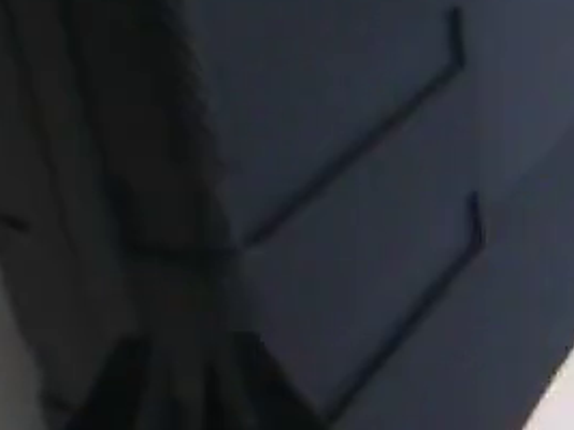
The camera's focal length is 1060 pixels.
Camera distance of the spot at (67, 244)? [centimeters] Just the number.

15.3

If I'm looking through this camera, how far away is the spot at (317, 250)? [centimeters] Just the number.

15.5

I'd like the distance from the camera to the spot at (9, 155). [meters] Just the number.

0.152

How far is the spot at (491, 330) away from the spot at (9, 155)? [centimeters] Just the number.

10.2

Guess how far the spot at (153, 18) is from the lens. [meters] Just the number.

0.126

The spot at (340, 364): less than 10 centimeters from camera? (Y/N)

N

